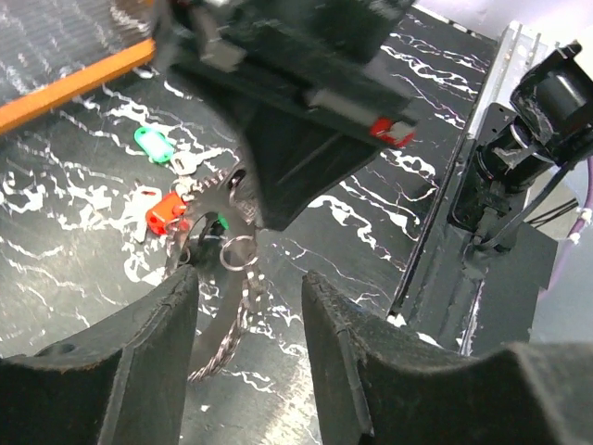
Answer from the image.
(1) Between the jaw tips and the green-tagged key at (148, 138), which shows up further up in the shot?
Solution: The green-tagged key at (148, 138).
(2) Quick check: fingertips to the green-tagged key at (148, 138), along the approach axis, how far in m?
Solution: 0.233 m.
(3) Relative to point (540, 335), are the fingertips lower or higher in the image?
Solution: Higher.
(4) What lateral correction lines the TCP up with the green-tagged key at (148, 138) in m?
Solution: Left: 0.101 m.
